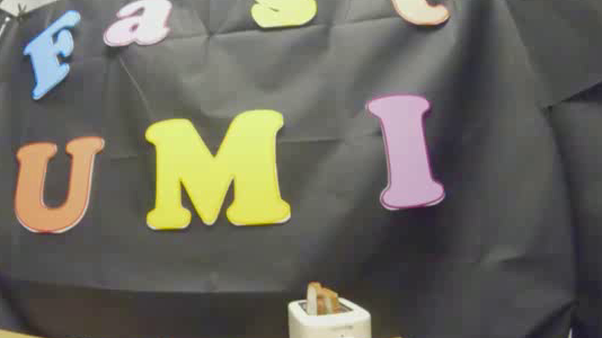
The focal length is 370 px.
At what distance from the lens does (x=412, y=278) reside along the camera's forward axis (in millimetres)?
774

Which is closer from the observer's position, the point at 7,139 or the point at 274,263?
the point at 274,263

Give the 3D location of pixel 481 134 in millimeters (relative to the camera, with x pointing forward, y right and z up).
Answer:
(813, 446, 100)

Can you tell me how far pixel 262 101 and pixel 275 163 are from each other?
0.200 metres

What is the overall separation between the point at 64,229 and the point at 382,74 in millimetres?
984

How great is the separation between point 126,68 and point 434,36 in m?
0.919

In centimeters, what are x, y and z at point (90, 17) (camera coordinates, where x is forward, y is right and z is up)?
(110.8, -78.2, 68.0)

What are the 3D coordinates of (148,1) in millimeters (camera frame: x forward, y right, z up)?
(1102, -531, 700)

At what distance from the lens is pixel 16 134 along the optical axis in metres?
0.953

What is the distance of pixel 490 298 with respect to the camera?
704mm

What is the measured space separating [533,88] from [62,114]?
1.368m

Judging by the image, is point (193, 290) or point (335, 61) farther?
point (335, 61)

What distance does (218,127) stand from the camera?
907 mm

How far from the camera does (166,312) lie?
761mm

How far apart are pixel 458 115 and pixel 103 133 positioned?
966 mm

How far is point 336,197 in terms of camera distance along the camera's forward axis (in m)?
0.820

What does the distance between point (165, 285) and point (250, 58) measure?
0.725 metres

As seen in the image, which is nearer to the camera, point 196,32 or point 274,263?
point 274,263

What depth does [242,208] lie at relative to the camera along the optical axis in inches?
32.85

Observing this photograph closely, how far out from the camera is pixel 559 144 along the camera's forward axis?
70.3 cm

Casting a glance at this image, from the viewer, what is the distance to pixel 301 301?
0.708 metres
